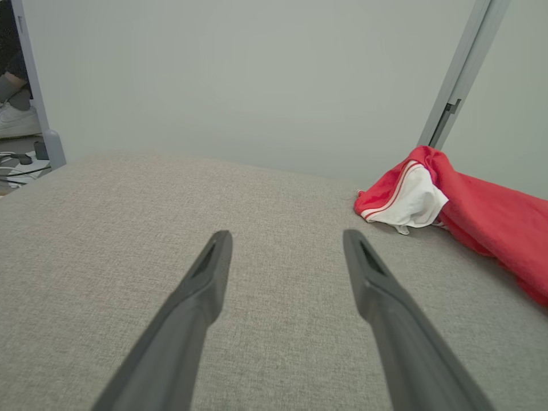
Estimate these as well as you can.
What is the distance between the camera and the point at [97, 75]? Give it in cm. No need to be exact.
Depth: 68 cm.
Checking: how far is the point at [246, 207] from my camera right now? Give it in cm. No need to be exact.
33 cm, roughly.
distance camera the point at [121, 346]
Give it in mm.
I'd estimate 185 mm.
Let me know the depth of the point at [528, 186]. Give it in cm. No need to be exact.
I'd say 70 cm.
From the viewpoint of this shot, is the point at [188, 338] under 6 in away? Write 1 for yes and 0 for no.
1
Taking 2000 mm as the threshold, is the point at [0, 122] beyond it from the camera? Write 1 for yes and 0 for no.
0
